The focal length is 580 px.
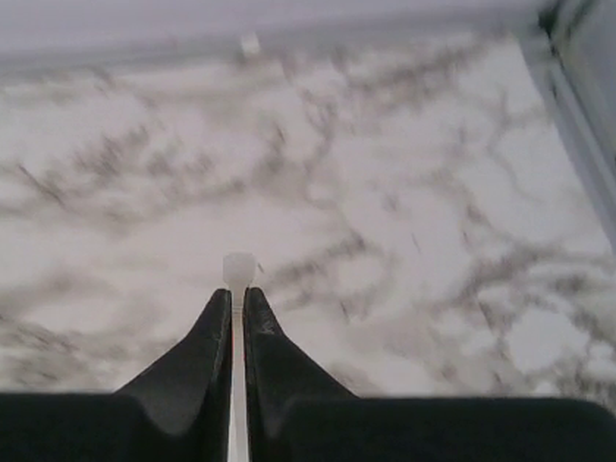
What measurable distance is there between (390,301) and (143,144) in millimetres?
211

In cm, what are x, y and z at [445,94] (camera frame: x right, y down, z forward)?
(10.9, -10.9, 47.6)

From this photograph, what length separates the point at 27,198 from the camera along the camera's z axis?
1.276 feet

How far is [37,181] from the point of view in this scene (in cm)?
39.6

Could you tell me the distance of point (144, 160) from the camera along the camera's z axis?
16.32 inches

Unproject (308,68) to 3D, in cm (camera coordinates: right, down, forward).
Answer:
(0.0, -13.2, 47.1)

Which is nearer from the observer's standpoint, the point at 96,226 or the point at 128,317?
the point at 128,317

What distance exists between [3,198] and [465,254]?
327 mm

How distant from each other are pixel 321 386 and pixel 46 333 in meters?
0.32

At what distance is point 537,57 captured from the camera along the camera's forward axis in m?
0.52

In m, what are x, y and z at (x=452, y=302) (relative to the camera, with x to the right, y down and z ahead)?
(0.096, 0.048, 0.397)

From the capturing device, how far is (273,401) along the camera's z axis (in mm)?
78

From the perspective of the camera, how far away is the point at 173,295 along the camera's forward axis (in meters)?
0.37

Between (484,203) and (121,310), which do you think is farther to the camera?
(484,203)

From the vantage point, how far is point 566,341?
1.295 ft

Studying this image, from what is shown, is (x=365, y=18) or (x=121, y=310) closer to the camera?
(x=121, y=310)

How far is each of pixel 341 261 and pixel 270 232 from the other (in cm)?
5.2

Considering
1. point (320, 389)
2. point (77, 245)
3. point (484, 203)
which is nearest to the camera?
point (320, 389)

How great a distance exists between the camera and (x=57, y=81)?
0.44 meters

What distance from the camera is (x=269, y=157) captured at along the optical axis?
16.87 inches

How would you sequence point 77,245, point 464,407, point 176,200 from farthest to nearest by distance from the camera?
point 176,200
point 77,245
point 464,407

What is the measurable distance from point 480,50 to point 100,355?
1.278 feet

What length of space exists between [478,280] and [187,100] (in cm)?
25.3
